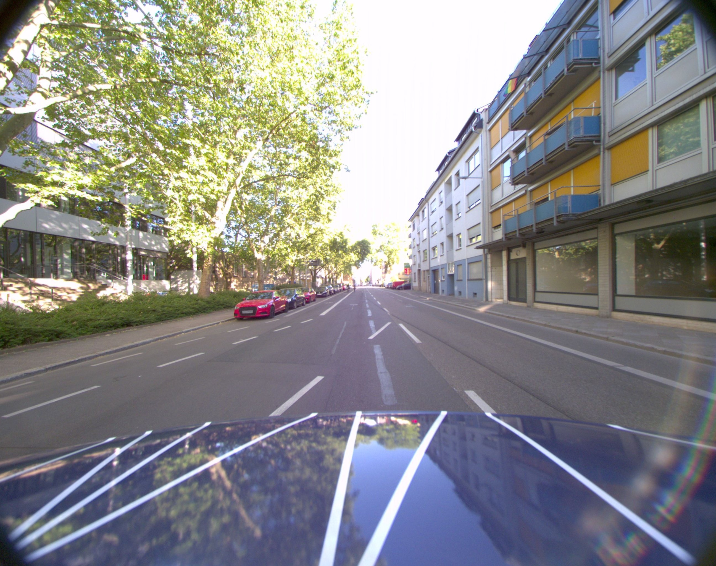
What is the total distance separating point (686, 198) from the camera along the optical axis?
632cm

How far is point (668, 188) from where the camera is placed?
7.21m

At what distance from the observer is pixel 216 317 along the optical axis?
13.5m

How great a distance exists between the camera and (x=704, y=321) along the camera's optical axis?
6486 mm

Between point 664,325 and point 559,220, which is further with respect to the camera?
point 559,220

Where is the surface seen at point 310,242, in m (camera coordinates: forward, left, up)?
(39.70, 7.70, 6.87)

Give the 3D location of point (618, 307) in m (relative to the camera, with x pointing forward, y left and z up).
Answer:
(8.67, -8.91, -0.74)

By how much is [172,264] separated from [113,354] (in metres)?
42.6

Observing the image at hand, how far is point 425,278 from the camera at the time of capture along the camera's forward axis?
35617 mm

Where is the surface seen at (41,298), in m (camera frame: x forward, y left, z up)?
(12.09, 15.31, -0.61)

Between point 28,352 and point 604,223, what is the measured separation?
17.8 m

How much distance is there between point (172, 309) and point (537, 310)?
58.2 ft

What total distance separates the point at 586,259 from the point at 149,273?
118 ft

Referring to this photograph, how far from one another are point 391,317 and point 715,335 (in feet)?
30.6

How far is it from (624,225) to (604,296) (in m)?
2.49

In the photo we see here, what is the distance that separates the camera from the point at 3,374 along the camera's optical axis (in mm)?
5200

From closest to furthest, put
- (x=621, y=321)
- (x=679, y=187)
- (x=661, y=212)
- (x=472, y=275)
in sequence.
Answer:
(x=679, y=187) → (x=661, y=212) → (x=621, y=321) → (x=472, y=275)

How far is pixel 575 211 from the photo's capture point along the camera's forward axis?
9016mm

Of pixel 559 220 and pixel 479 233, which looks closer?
pixel 559 220

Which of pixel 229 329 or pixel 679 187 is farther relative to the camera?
pixel 229 329

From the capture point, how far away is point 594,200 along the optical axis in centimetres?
902

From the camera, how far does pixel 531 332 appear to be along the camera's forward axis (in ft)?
27.1

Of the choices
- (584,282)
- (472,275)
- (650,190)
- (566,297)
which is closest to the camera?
(650,190)
